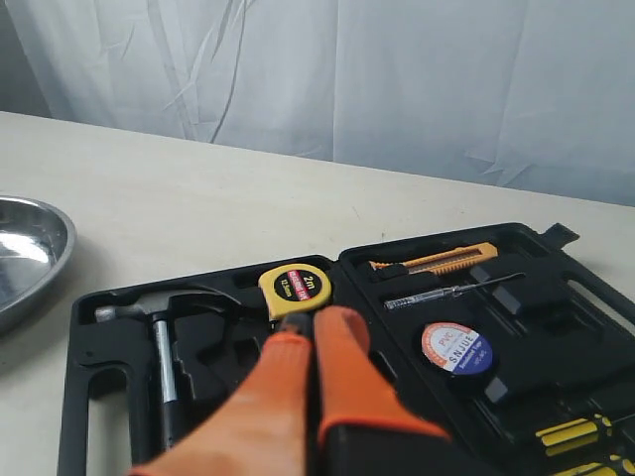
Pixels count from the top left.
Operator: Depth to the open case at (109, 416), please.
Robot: 30.8 cm
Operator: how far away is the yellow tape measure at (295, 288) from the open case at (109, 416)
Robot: 15.2 cm
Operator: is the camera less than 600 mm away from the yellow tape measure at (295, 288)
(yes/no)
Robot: Yes
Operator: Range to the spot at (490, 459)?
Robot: 28.2 cm
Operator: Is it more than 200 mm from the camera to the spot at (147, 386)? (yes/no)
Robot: Yes
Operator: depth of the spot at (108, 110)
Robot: 95.9 cm
